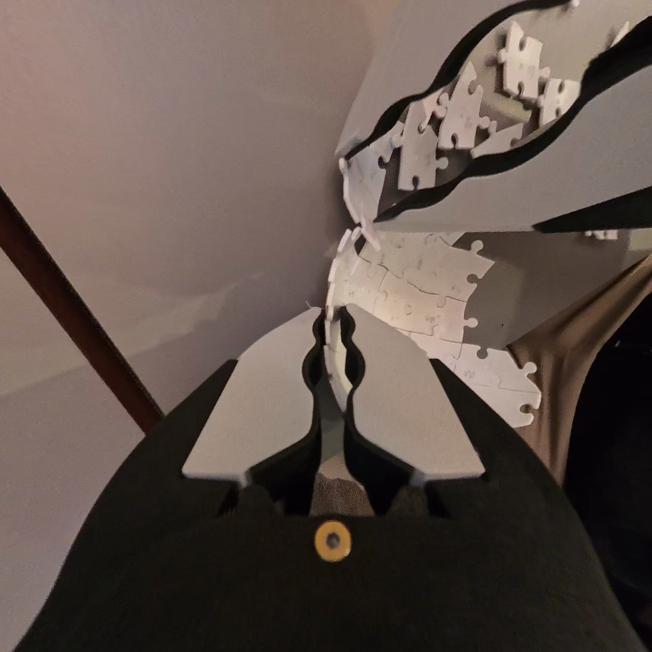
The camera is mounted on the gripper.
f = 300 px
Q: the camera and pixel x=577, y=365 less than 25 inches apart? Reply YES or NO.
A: YES.
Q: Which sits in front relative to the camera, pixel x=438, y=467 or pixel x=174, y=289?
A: Pixel x=438, y=467.
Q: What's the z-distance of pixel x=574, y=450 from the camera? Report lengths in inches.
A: 11.9 inches.
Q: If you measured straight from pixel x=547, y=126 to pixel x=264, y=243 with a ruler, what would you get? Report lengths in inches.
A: 4.8 inches.
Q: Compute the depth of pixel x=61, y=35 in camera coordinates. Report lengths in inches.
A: 3.8 inches.
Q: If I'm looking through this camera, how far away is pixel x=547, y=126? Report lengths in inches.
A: 4.5 inches.
